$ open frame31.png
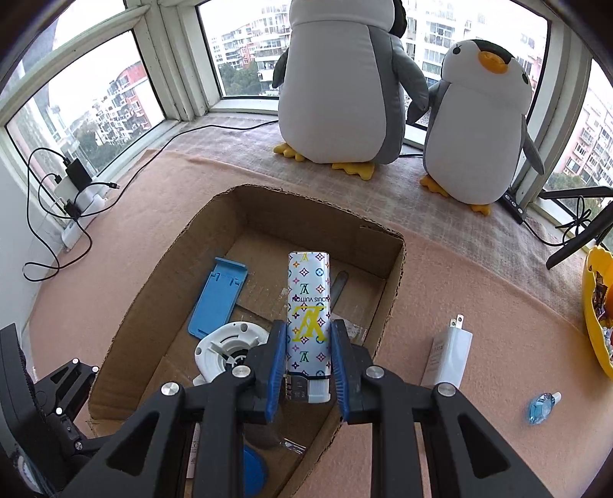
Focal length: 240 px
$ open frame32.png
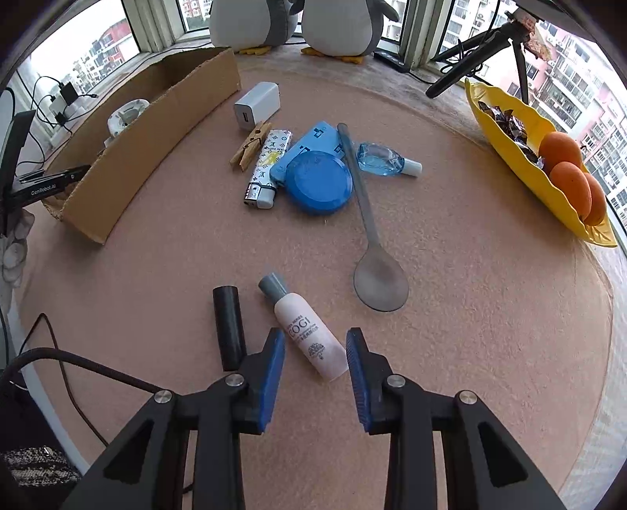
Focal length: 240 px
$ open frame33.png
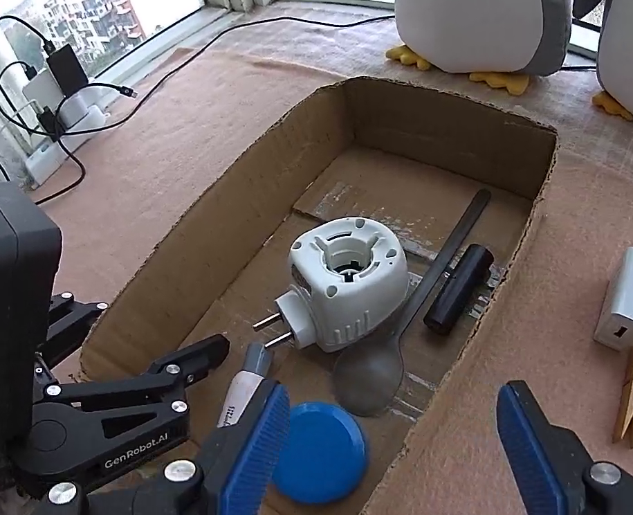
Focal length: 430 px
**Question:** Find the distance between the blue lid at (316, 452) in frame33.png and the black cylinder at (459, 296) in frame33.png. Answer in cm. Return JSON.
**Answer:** {"answer_cm": 10.8}

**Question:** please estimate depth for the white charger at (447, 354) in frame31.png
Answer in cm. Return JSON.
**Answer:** {"answer_cm": 14.0}

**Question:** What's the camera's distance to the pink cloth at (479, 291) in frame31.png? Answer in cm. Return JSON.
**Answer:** {"answer_cm": 19.3}

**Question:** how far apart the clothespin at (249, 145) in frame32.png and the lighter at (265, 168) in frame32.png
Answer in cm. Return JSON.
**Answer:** {"answer_cm": 3.4}

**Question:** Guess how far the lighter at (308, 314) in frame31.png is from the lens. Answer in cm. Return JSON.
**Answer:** {"answer_cm": 11.1}

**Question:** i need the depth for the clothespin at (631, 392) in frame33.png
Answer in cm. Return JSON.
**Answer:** {"answer_cm": 16.5}

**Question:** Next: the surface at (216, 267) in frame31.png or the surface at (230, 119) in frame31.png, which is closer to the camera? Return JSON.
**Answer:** {"answer": "surface at (216, 267) in frame31.png"}

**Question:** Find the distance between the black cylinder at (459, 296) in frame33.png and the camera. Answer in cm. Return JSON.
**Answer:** {"answer_cm": 21.5}

